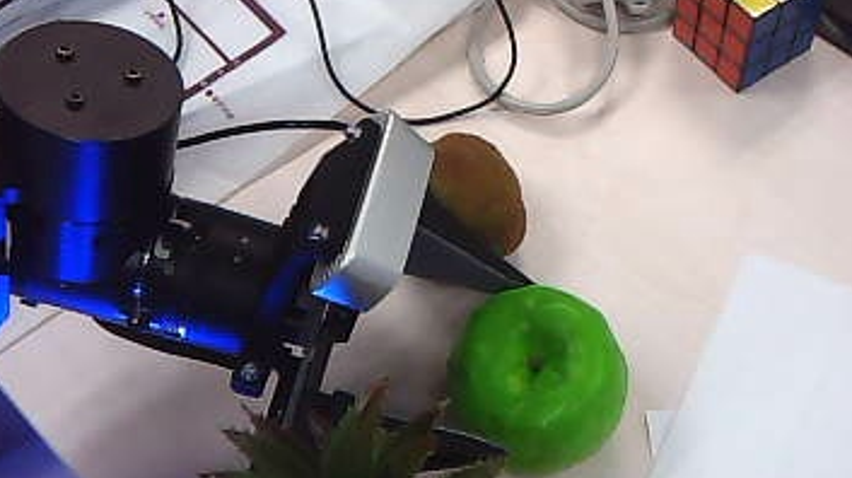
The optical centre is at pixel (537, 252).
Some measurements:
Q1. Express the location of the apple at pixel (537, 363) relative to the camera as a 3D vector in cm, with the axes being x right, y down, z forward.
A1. 0.0, 4.7, 46.1

